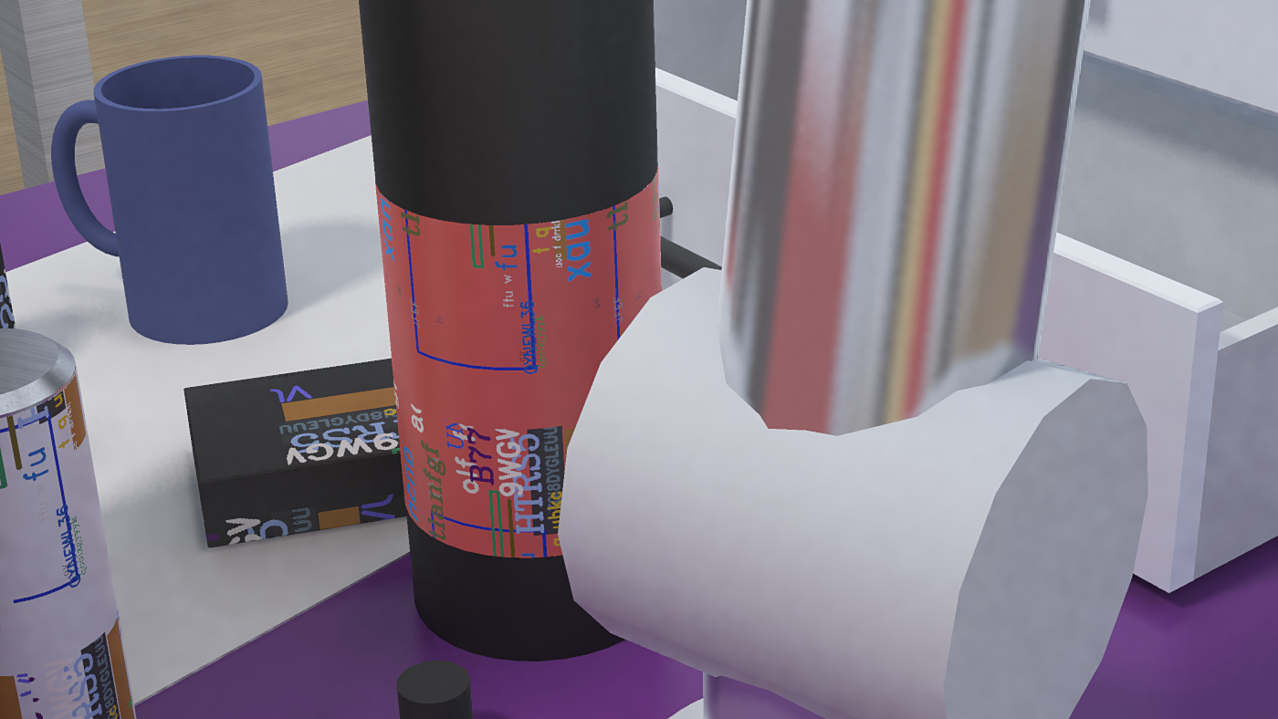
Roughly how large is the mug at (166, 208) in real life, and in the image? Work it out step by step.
True span ~ 12.4 cm
Edges: (149, 60), (182, 344)
Apparent span = sqrt((182 - 149)**2 + (344 - 60)**2) = 286 px
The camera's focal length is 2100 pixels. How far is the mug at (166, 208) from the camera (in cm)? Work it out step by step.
Depth = focal length * true span / apparent span = 2100 * 12.4 / 286 = 91.0 cm
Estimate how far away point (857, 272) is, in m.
0.464
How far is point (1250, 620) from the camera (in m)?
0.695
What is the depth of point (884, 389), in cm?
47.2
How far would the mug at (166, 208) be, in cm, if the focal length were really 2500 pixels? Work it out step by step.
Depth = focal length * true span / apparent span = 2500 * 12.4 / 286 = 108.4 cm
